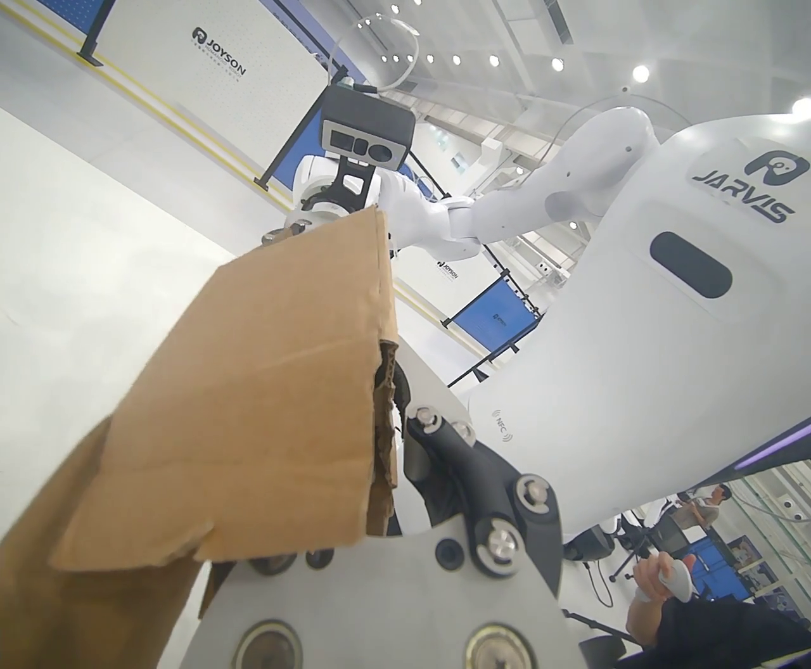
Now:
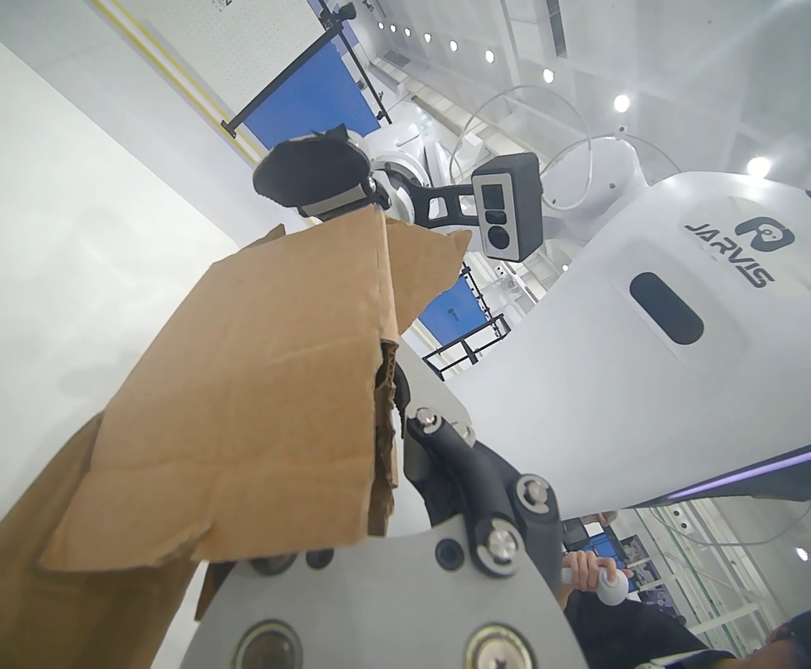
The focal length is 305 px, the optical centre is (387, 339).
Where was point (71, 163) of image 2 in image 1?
[129, 234]
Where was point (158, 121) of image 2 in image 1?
[200, 188]
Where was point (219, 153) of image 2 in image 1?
[254, 205]
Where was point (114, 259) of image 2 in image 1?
[172, 308]
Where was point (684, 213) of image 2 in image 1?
[691, 165]
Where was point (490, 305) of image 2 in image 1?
[538, 304]
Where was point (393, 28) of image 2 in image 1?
[395, 58]
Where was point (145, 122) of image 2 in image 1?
[190, 191]
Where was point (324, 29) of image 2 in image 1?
[330, 75]
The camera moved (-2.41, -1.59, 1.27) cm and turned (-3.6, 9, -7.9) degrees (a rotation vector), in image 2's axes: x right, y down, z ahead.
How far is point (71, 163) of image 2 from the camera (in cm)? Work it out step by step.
In image 1: (129, 234)
Lens distortion: too large to triangulate
Depth by eye ≈ 33.7 cm
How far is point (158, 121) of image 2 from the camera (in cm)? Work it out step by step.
In image 1: (200, 188)
Lens distortion: too large to triangulate
Depth by eye ≈ 171.5 cm
